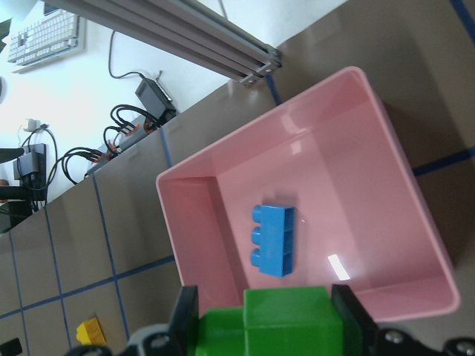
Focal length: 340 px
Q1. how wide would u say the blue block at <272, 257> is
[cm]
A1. I'd estimate 5.8 cm.

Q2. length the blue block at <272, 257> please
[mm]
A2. around 94 mm

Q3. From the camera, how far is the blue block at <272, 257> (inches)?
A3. 18.4 in or so.

